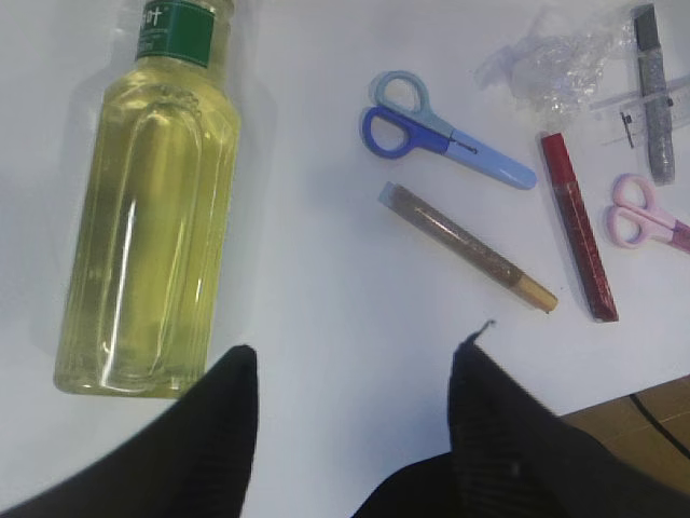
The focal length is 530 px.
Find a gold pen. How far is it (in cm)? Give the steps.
Position in the image: (411, 207)
Endpoints: (384, 189), (555, 306)
Size in pixels = √((555 − 384)² + (306 − 189)²) = 207 px
Real size ≈ 13.4 cm
Distance = focal length × real size ÷ size in pixels = 530 × 13.4 ÷ 207 = 34.3 cm
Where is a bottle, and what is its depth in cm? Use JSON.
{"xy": [137, 321], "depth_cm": 22.1}
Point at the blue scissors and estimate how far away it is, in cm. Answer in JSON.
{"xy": [425, 130], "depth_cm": 32.4}
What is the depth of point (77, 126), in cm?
26.9
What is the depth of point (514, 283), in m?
0.332
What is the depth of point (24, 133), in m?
0.261
